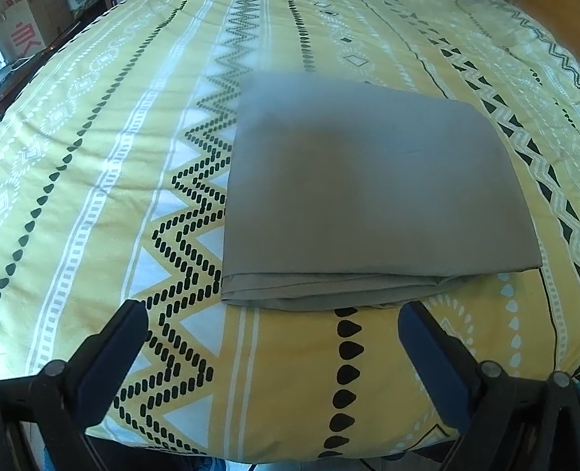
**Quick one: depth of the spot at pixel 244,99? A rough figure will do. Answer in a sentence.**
That's 311 mm.

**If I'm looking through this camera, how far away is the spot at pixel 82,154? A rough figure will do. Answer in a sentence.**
Its depth is about 309 mm.

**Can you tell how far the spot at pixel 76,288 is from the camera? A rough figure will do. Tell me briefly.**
Around 214 mm.

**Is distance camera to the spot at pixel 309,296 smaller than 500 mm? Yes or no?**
Yes

